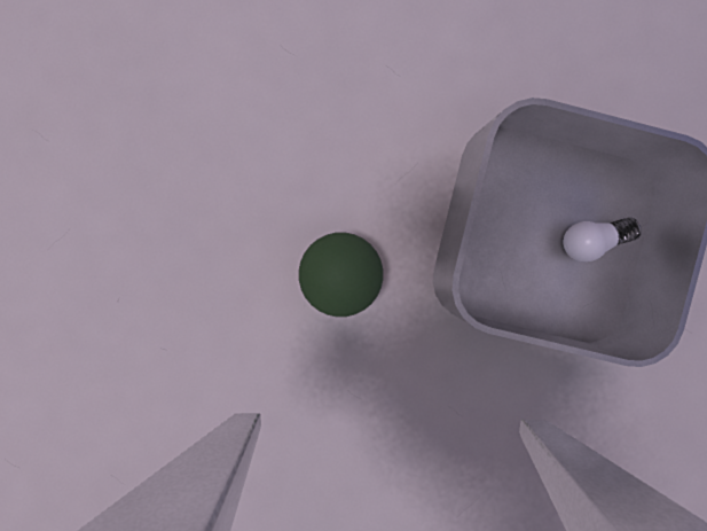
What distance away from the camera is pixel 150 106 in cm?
22.2

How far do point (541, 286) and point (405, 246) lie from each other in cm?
7.3

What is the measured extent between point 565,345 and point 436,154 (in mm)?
110

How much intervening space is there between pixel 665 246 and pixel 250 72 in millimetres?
220

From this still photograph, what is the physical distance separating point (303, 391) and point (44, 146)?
179mm

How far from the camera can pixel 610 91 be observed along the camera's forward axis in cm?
22.8

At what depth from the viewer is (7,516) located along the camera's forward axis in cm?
22.9

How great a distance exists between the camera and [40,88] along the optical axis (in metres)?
0.220

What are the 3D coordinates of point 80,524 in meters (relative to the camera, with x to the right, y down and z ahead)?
(-0.141, 0.134, 0.230)

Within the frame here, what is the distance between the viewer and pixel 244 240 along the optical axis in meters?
0.226

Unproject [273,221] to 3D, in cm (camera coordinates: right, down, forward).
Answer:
(-4.1, -2.2, 22.6)

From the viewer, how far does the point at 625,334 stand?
22.1 cm

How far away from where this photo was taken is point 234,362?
22.8cm

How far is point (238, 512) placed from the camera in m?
0.232
